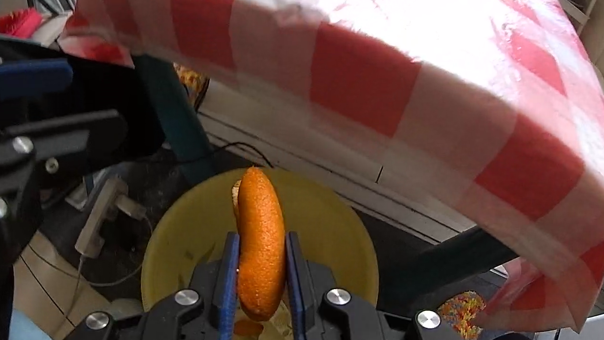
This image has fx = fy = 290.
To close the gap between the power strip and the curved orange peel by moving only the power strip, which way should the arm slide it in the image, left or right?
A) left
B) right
B
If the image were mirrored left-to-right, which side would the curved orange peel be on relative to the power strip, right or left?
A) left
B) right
A
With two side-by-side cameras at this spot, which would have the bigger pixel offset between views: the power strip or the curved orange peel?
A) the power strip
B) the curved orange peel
B
